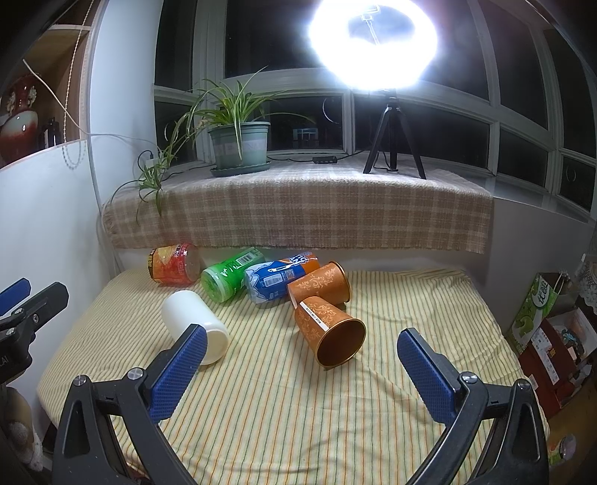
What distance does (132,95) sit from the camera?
472 millimetres

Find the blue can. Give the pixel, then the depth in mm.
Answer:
(278, 279), 379 mm

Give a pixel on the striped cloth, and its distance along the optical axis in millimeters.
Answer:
(283,403), 236 millimeters

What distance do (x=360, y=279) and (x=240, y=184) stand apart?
298 mm

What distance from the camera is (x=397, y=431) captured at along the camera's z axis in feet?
0.612

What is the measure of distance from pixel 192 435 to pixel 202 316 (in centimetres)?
15.7

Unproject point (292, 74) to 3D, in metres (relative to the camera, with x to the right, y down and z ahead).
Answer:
(-0.023, -0.931, 0.893)

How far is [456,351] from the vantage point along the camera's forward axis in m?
0.266

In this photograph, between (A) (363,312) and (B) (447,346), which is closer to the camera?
(B) (447,346)

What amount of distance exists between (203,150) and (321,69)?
0.756 metres

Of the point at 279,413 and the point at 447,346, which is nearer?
the point at 279,413

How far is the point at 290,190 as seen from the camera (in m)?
0.399

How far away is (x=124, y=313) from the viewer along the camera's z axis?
37.0cm

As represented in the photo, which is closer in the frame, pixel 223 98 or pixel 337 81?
pixel 223 98

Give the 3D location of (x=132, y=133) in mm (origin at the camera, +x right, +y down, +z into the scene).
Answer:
(-544, -411, 533)

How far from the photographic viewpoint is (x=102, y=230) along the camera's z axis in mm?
479

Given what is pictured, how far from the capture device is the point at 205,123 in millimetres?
433

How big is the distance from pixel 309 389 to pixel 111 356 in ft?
1.090

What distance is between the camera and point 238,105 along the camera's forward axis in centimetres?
43.5
